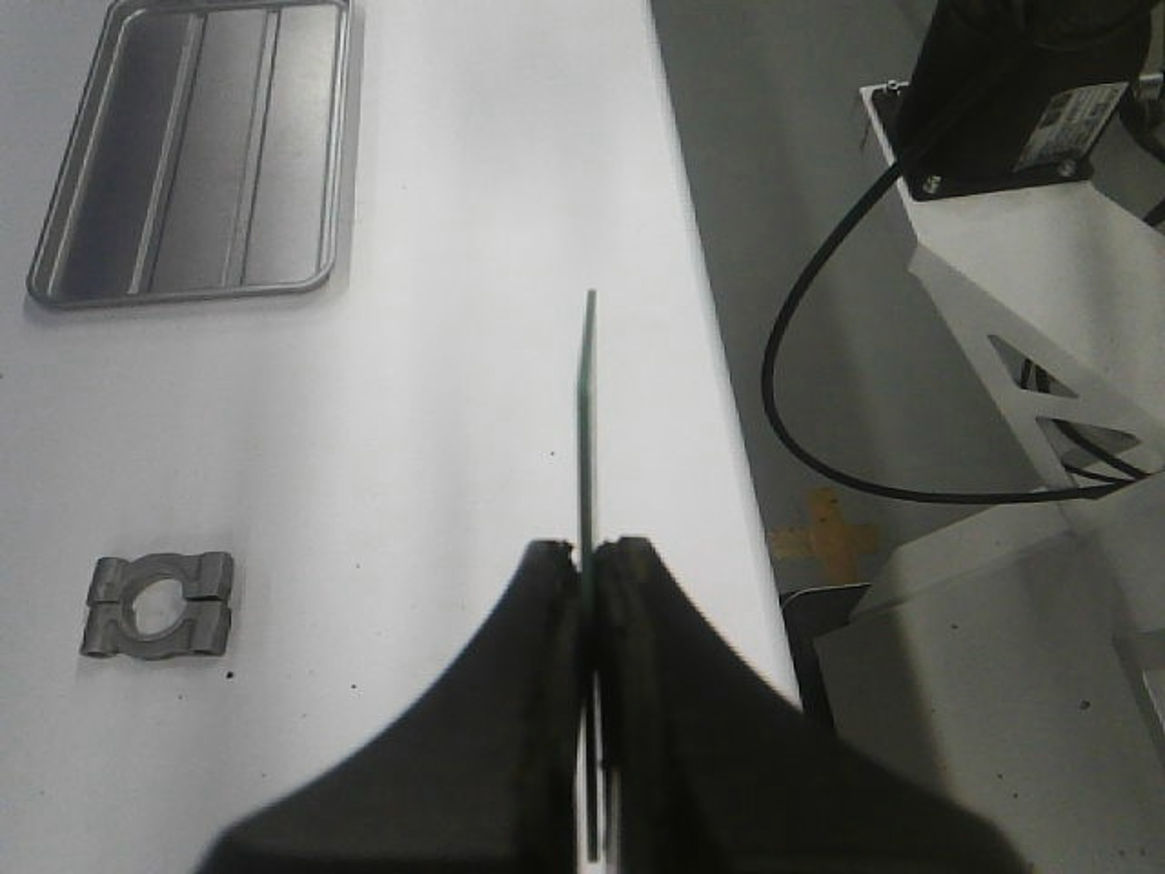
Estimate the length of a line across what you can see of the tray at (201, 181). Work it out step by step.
Physical size ≈ 14.7 cm
Edge pixels: (66, 153), (341, 153)
Size in pixels = 341 - 66 = 275 px
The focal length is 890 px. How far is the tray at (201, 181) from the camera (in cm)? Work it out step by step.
Depth = focal length · physical size / size in pixels = 890 · 14.7 / 275 = 47.6 cm
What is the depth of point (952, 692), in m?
0.69
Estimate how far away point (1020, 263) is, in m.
0.43
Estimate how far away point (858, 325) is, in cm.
137.8
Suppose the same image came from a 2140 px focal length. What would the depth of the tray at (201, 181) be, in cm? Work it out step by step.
Depth = focal length · physical size / size in pixels = 2140 · 14.7 / 275 = 114.4 cm
